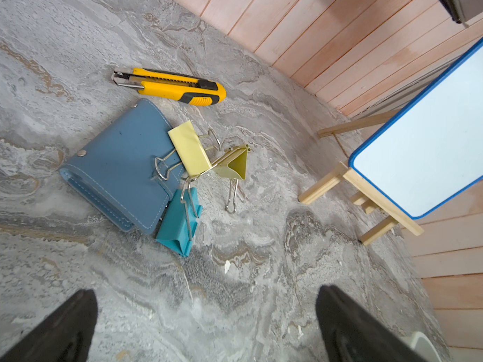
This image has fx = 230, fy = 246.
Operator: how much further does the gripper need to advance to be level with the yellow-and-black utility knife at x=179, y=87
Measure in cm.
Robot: Still 21.6 cm.
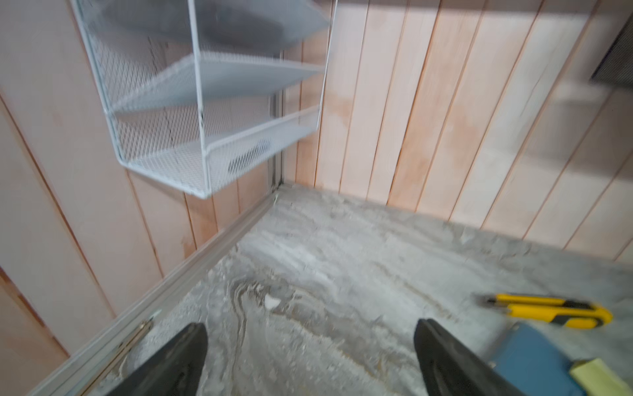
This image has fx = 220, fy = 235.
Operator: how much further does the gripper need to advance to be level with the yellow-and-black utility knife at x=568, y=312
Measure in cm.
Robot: Still 12.4 cm.
